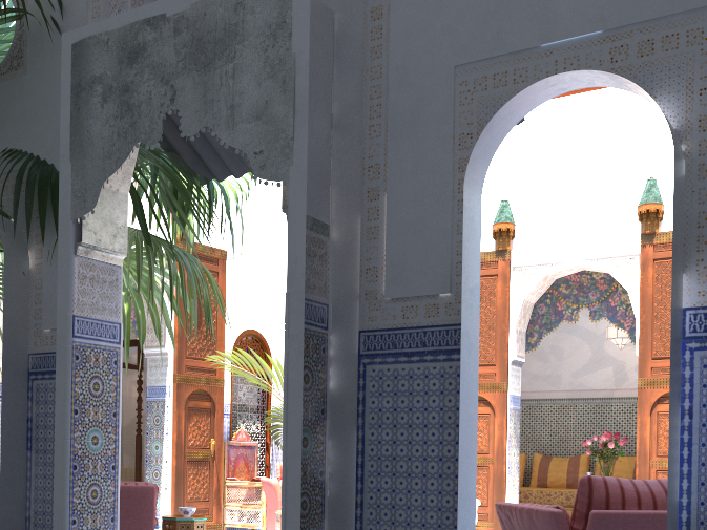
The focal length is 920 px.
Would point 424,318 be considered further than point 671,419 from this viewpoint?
Yes

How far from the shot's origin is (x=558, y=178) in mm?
8084

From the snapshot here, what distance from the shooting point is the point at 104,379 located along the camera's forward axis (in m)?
3.90

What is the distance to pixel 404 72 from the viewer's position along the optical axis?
3.49 metres

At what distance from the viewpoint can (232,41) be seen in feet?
11.7

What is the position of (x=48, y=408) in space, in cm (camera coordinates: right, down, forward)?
(-142, 65, 419)

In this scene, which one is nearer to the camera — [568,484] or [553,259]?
[553,259]

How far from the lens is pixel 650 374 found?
7291 mm

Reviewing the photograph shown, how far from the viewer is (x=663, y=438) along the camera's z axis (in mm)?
7152

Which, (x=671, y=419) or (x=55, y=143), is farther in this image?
(x=55, y=143)

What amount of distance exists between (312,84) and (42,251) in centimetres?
165

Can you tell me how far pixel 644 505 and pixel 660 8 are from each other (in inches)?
68.3

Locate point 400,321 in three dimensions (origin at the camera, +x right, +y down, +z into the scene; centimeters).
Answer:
(17, 20, 332)

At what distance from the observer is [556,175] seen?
810cm

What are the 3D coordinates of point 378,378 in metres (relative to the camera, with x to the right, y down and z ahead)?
(0.09, 0.40, 3.32)

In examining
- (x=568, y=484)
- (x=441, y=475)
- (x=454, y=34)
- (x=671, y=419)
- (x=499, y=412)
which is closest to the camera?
(x=671, y=419)

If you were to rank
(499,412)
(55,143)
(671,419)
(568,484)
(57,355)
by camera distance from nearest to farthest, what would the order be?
(671,419) < (57,355) < (55,143) < (499,412) < (568,484)

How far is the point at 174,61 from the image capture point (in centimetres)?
371

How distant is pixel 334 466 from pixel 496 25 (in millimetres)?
1612

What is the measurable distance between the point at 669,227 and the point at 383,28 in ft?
15.2

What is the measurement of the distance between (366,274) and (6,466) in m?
1.99

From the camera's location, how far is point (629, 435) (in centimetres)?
958

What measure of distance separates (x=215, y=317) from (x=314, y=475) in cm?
486
